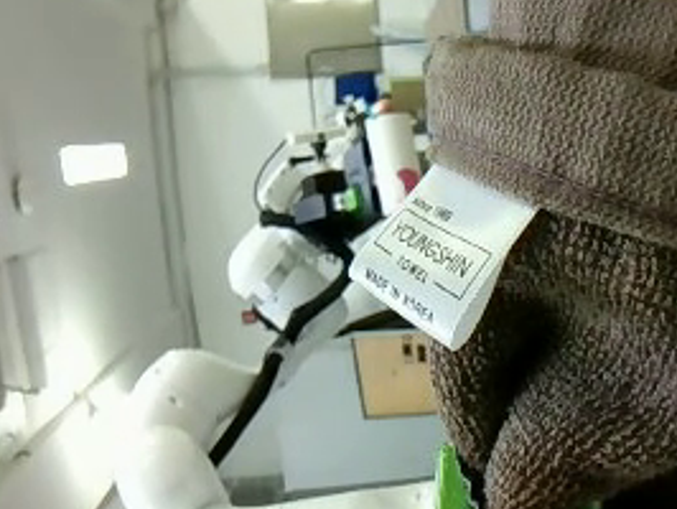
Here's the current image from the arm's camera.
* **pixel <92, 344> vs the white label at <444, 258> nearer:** the white label at <444, 258>
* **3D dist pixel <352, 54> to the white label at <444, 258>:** 5.86 metres
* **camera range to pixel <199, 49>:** 5.89 metres
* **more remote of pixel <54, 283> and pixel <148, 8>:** pixel <148, 8>
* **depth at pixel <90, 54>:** 4.77 metres
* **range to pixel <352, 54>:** 5.84 metres
